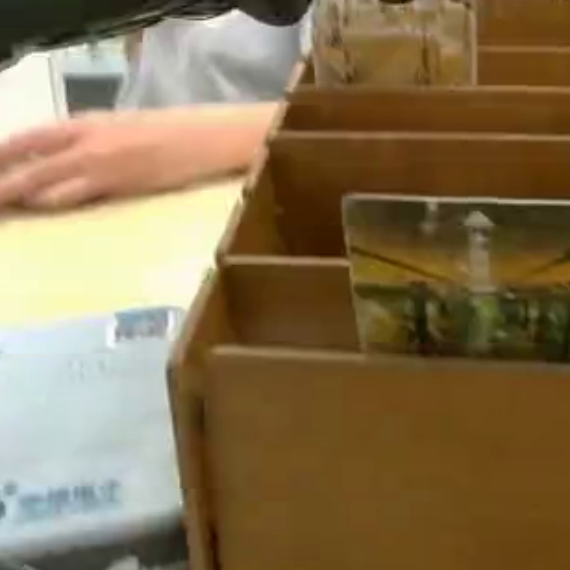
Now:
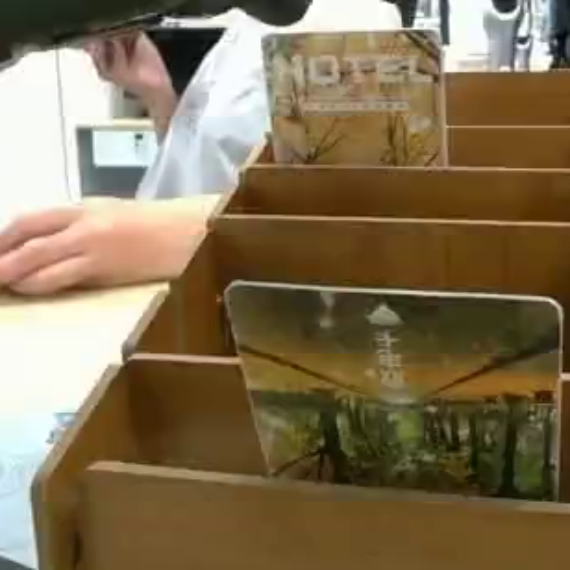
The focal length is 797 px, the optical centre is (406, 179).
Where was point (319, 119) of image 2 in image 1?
[358, 44]
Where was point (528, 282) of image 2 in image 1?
[559, 188]
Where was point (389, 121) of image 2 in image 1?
[424, 45]
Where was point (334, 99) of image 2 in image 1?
[373, 24]
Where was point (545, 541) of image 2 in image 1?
out of view
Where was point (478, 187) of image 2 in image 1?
[508, 105]
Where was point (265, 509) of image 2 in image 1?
[369, 380]
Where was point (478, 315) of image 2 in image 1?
[557, 218]
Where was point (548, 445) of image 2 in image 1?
out of view
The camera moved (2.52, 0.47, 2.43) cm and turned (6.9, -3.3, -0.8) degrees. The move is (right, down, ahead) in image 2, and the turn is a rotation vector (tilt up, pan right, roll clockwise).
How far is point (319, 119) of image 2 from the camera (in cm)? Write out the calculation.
Same point in image 1: (358, 44)
Lens distortion: small
Without the rotation = (358, 44) rotated by (-6.9, 3.3, 0.8) degrees = (406, 141)
Disparity in x = 406 − 319 = 87 px
Pixels from centre = 406 − 406 = 0 px
Depth = (focal length × move right − pixels from centre × move ahead) ÷ disparity = (797 × 2.52 − 0 × 2.43) ÷ 87 = (2008.44 − 0) ÷ 87 = 2008.44 ÷ 87 = 23.1 cm
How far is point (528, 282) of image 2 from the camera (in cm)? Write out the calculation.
Same point in image 1: (559, 188)
Lens distortion: small
Without the rotation = (559, 188) rotated by (-6.9, 3.3, 0.8) degrees = (608, 288)
Disparity in x = 608 − 528 = 80 px
Pixels from centre = 608 − 406 = 202 px
Depth = (focal length × move right − pixels from centre × move ahead) ÷ disparity = (797 × 2.52 − 202 × 2.43) ÷ 80 = (2008.44 − 490.86) ÷ 80 = 1517.58 ÷ 80 = 19.0 cm
